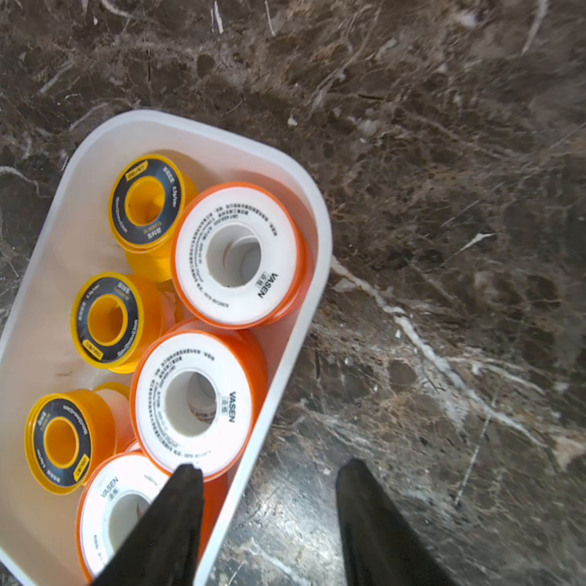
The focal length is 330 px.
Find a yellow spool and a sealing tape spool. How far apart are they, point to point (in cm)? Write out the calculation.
Yellow spool: pixel (122, 314), depth ≈ 19.8 cm
Sealing tape spool: pixel (240, 247), depth ≈ 18.0 cm
Gap across the image ≈ 8.0 cm
Depth gap = 19.8 - 18.0 = 1.8 cm
Distance = √(gap across the image² + depth gap²) = √(8.0² + 1.8²) = 8.2 cm
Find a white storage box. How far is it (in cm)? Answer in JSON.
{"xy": [25, 519], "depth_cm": 19.1}
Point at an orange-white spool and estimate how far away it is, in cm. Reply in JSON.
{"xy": [175, 391], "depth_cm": 18.4}
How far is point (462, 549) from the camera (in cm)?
17.7
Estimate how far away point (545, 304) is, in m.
0.176
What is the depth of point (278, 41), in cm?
23.4
